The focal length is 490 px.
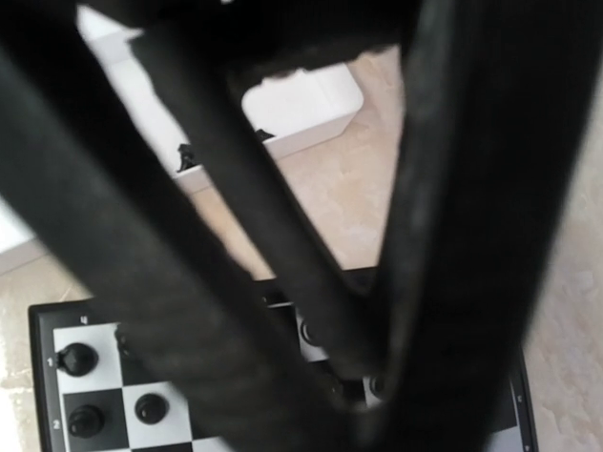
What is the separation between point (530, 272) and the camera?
3.5 centimetres

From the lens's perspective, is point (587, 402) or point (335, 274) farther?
point (587, 402)

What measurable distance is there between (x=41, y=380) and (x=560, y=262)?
0.34 metres

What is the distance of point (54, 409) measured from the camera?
222mm

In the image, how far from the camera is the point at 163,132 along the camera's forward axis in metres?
0.28

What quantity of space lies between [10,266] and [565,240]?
0.36m

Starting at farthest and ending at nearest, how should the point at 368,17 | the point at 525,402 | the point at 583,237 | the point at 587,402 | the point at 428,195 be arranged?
the point at 583,237 > the point at 587,402 > the point at 525,402 > the point at 368,17 > the point at 428,195

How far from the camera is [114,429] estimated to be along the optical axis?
22.6 cm

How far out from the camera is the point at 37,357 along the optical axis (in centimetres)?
22.7

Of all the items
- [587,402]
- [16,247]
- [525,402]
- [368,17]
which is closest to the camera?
[368,17]

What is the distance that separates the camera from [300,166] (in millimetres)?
300

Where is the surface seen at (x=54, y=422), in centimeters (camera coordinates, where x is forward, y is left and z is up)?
(22.0, 12.5, -10.0)

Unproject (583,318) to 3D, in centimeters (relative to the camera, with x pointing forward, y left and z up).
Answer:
(31.8, -20.2, -6.7)

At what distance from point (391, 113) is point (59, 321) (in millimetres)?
243

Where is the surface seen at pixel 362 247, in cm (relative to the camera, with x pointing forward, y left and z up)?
(29.5, -3.7, -1.3)

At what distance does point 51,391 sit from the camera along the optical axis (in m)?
0.22

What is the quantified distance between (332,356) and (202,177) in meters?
0.19

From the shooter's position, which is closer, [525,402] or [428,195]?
[428,195]

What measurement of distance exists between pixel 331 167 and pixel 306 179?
0.062 feet

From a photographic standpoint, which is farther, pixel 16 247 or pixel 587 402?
pixel 587 402

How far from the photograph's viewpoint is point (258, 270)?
0.28 metres

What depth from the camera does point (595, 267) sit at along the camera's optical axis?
1.087ft
